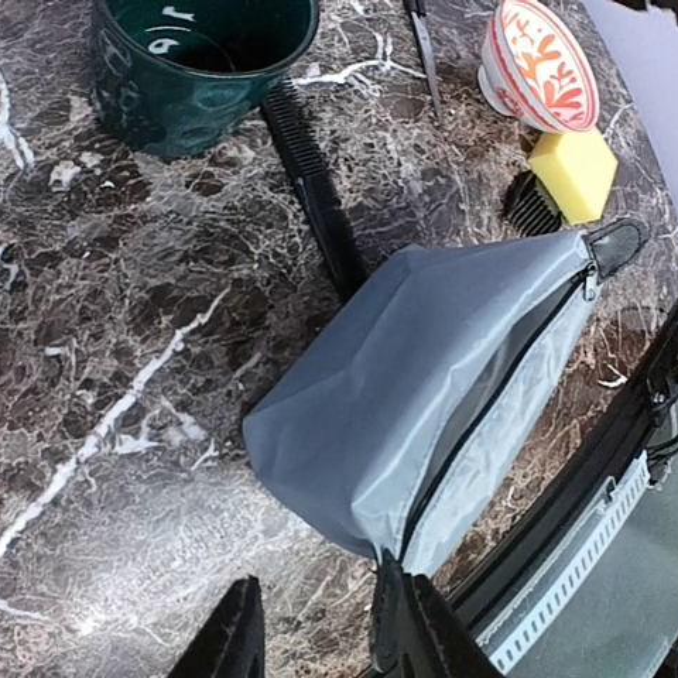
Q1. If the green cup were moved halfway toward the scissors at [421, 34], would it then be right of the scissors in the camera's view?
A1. no

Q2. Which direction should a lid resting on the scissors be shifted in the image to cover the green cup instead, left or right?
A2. left

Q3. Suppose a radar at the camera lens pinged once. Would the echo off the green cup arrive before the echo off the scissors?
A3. yes

